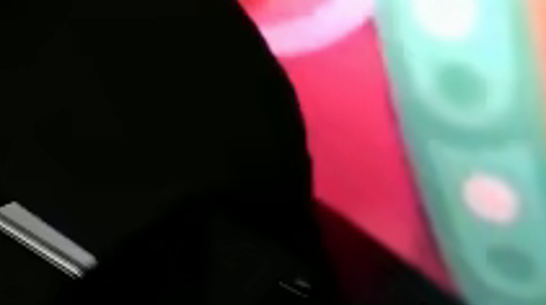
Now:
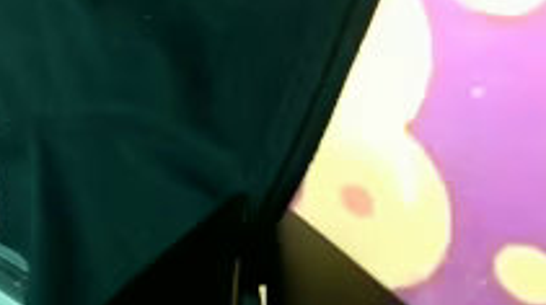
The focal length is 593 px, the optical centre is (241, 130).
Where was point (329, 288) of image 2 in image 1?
on the gripper
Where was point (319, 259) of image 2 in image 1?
on the gripper
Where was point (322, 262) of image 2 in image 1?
on the gripper
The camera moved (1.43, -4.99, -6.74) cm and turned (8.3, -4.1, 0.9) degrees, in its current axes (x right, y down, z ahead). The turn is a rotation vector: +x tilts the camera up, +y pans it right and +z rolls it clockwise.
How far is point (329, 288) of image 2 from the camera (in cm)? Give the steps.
In image 1: it moves with the camera, so can't triangulate
Depth by eye ~ 10.8 cm
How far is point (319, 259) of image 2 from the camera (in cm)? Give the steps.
In image 1: it moves with the camera, so can't triangulate
Depth by eye ~ 12.1 cm
